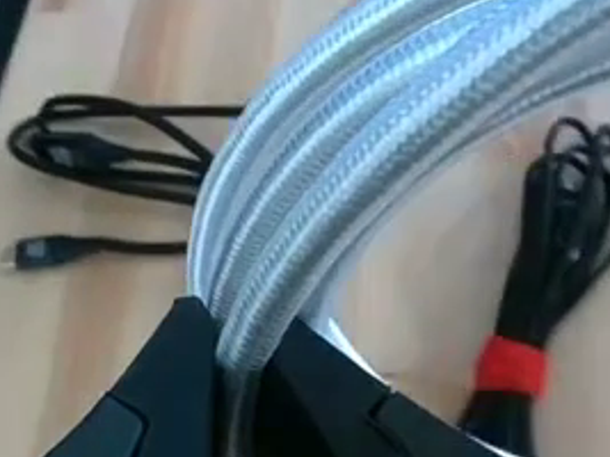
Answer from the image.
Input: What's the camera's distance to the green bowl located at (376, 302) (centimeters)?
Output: I can't spot any green bowl.
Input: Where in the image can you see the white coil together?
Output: (247, 273)
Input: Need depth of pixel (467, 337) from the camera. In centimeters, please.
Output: 28.5 cm
